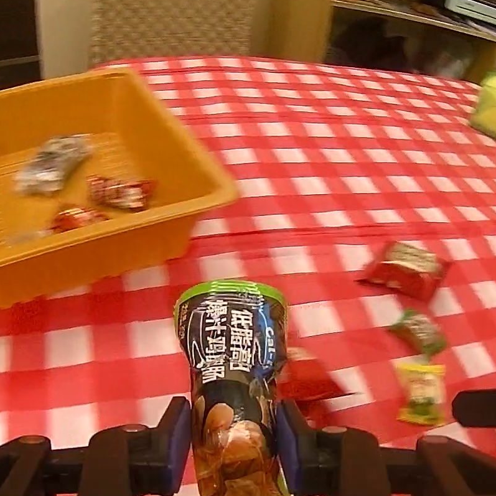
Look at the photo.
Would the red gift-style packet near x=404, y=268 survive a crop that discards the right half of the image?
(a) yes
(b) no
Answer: (b)
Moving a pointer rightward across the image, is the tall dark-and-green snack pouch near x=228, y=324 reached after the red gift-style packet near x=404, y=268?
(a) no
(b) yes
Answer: (a)
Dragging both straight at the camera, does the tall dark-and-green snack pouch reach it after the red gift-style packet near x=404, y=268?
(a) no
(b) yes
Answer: (a)
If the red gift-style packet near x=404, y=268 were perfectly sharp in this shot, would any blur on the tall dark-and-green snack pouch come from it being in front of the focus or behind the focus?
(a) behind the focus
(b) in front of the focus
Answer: (b)
